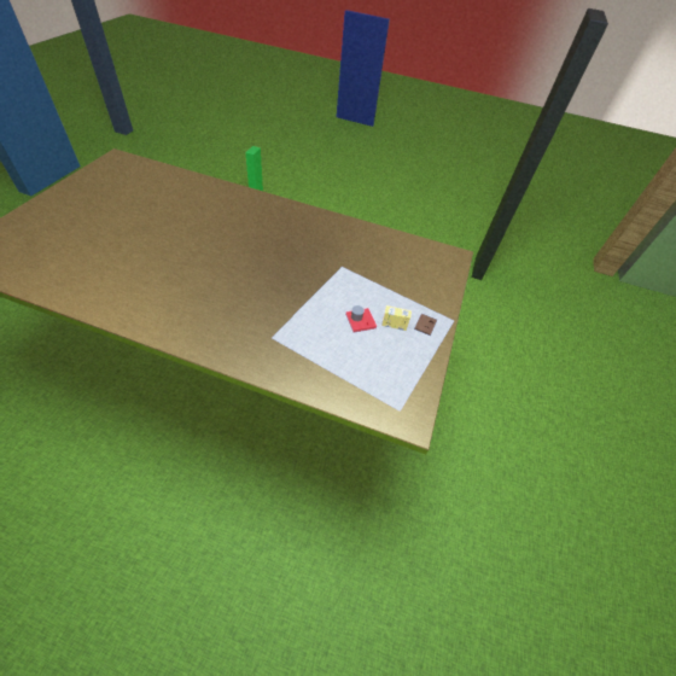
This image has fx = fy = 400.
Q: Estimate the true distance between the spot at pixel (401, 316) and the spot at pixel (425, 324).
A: 3.7 inches
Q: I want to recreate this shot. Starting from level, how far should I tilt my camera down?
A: 51°
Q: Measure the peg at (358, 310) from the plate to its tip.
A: 1.2 inches
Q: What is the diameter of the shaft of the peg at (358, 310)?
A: 1.3 inches
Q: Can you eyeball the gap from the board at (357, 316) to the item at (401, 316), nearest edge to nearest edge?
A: 0.7 inches
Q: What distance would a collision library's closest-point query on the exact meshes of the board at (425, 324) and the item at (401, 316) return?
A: 0.8 inches
